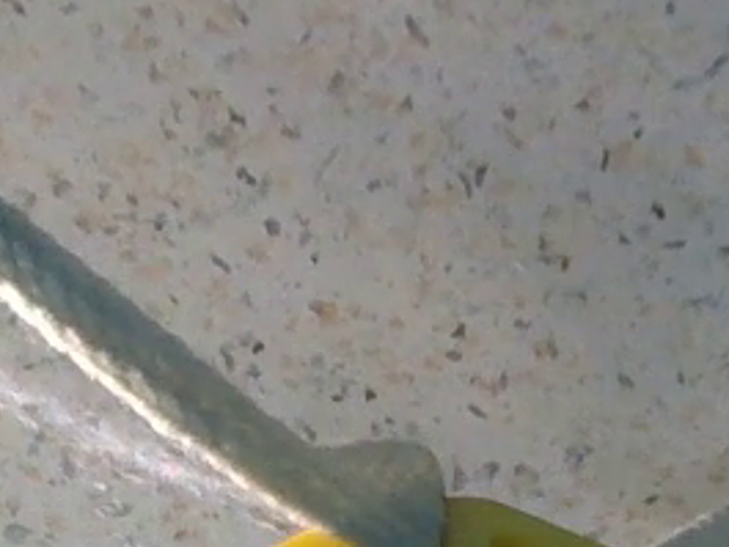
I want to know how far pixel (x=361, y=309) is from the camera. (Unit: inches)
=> 6.0 inches
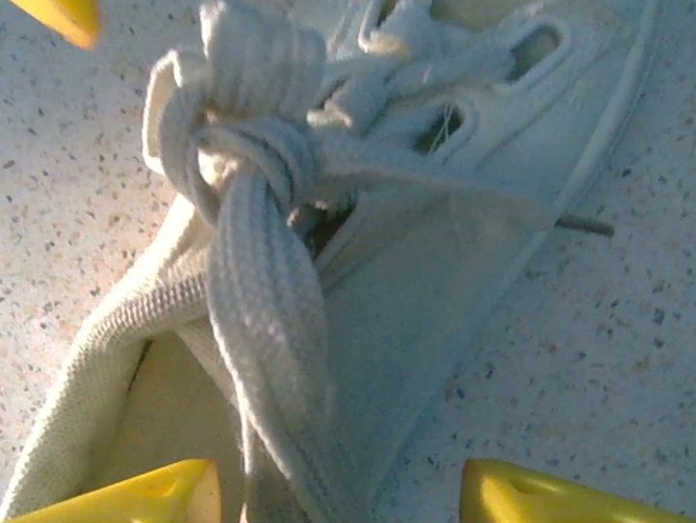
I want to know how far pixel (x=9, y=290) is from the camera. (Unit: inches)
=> 7.4 inches
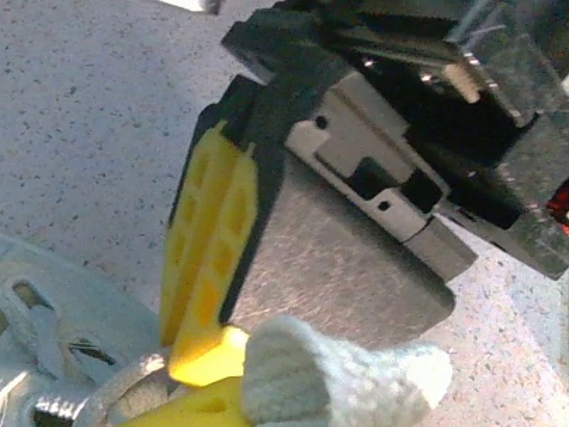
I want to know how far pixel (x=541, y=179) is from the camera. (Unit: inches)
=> 3.9 inches
